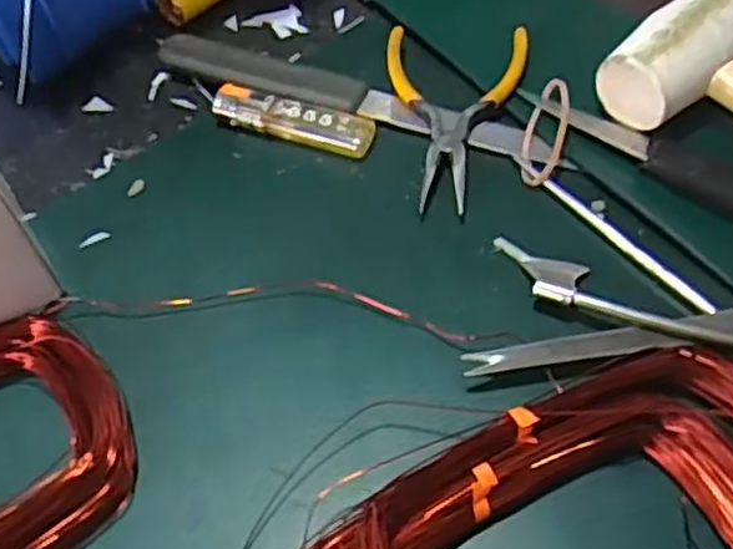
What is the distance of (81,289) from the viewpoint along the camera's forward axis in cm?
40.5

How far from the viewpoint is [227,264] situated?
0.411 m

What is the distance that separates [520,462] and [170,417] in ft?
0.473

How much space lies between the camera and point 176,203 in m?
0.432

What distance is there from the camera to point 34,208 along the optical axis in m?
0.441

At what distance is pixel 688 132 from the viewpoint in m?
0.416

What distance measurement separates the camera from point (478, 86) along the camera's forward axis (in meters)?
0.450

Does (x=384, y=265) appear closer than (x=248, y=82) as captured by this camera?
Yes

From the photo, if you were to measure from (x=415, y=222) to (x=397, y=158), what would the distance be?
0.129 feet

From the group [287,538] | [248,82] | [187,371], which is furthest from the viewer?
[248,82]

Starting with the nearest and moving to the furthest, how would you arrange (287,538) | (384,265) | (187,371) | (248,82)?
(287,538) → (187,371) → (384,265) → (248,82)

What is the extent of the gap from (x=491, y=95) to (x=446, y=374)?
160 millimetres

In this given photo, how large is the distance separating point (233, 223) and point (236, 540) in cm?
16.3

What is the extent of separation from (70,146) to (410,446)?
0.256 m

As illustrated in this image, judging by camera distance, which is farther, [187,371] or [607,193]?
[607,193]

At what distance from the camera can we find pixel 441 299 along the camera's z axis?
38.3 cm

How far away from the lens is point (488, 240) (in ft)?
1.323

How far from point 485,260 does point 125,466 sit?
0.183 meters

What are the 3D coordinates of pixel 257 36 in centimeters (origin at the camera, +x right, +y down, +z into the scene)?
(-6.4, -14.0, 50.7)

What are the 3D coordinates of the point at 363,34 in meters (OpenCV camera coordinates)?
(-0.002, -0.138, 0.497)

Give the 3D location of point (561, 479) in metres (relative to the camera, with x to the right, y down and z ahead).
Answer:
(0.074, 0.079, 0.326)

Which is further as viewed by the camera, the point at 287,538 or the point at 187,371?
the point at 187,371

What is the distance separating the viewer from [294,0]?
52.3cm
